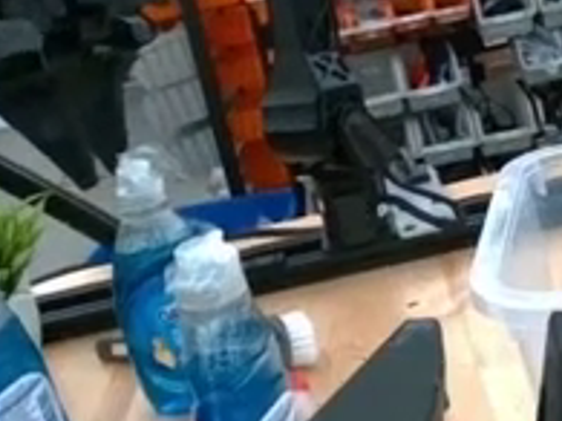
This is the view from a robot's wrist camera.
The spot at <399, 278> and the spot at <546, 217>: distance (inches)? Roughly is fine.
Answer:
About 12 inches.
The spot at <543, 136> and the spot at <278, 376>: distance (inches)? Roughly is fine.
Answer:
About 81 inches.
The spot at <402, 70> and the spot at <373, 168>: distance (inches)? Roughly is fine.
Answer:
About 64 inches.
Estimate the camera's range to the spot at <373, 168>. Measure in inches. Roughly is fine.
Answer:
About 30 inches.
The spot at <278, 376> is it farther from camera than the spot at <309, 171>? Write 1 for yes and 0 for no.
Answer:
0
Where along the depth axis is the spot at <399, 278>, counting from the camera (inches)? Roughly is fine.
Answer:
About 30 inches.
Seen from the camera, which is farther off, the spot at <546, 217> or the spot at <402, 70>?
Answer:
The spot at <402, 70>.
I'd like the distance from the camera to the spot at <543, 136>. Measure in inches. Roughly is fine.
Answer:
About 92 inches.
